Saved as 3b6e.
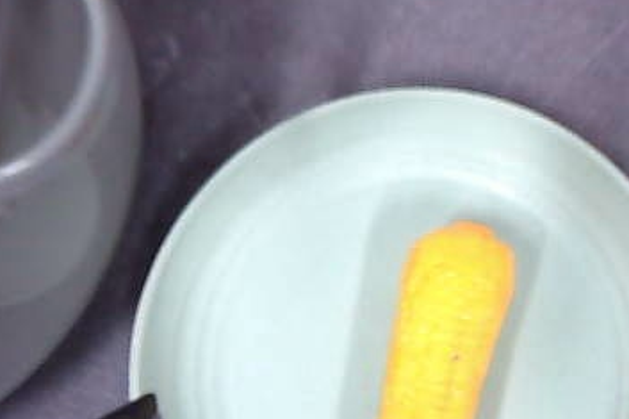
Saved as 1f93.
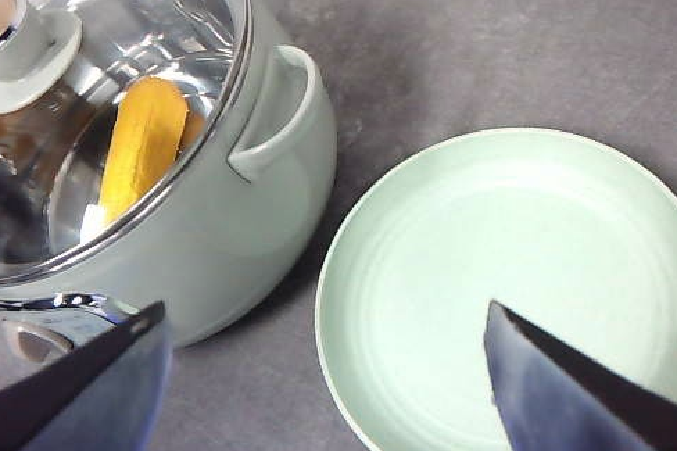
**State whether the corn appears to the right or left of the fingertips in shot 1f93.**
Left.

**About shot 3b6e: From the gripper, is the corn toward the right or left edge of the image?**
Right.

